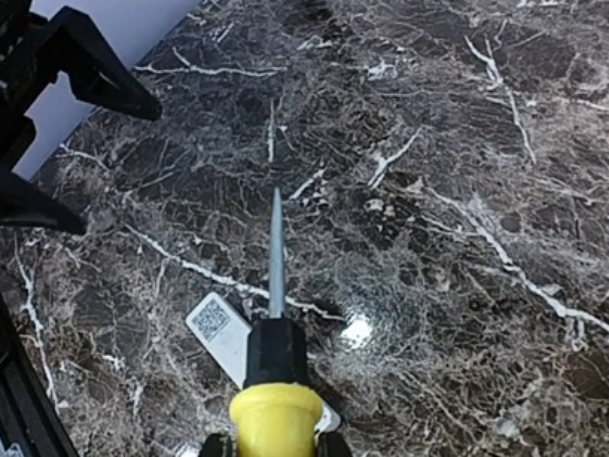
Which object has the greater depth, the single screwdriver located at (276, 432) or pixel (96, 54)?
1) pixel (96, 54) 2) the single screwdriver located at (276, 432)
1
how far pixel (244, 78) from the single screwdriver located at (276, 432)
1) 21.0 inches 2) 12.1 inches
1
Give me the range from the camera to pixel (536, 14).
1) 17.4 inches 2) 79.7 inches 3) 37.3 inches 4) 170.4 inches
1
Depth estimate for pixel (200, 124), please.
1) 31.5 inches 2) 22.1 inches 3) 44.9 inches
2
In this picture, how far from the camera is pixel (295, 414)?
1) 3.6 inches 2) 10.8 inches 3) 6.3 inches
1
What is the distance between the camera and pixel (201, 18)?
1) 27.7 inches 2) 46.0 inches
1
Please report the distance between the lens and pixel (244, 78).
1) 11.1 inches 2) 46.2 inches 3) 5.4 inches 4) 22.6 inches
4
